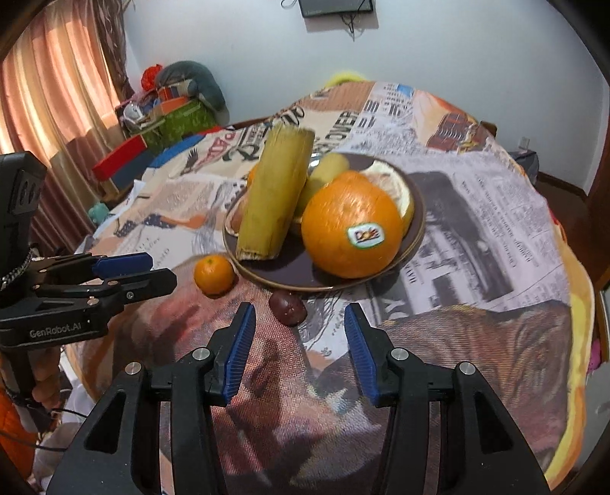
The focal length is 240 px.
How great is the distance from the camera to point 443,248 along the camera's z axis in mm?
169

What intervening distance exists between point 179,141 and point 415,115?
4.652 feet

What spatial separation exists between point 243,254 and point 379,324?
0.111 m

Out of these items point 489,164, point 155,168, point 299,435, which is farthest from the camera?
point 155,168

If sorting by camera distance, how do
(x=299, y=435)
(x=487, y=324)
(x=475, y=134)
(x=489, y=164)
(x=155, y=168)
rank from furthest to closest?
(x=155, y=168), (x=475, y=134), (x=489, y=164), (x=487, y=324), (x=299, y=435)

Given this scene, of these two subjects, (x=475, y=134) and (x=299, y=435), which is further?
(x=475, y=134)

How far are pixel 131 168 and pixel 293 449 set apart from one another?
1209mm

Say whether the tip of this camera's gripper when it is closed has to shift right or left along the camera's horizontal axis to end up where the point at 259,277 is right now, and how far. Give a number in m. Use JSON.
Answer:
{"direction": "left", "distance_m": 0.030}

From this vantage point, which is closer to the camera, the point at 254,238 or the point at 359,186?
the point at 359,186

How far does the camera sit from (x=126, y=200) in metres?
0.745

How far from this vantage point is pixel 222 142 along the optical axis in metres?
0.426

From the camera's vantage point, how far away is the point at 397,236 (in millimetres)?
134

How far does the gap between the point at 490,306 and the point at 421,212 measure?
9.9cm

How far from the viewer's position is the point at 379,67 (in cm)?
98.5

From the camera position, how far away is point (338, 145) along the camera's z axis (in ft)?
1.238

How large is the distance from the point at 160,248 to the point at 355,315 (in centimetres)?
21.9

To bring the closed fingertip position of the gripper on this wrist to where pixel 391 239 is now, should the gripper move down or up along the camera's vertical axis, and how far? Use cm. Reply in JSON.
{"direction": "up", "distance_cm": 4.4}

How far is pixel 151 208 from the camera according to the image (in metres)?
0.350

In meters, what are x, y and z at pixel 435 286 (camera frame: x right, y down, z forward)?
(0.100, 0.024, 0.149)

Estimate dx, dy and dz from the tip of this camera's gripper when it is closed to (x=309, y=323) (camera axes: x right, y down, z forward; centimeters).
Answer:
(0.6, 1.1, 2.4)

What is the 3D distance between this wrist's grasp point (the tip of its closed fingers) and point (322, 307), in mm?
34

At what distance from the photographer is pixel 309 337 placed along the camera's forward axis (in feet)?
0.477

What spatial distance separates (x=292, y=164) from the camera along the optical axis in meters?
0.162

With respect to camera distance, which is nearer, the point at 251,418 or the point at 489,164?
the point at 251,418

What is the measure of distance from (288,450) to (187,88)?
180.4 cm

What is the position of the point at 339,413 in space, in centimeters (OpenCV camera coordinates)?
(2.3, 9.0, 10.9)

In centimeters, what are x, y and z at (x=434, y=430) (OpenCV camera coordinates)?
(7.7, 10.0, 8.8)
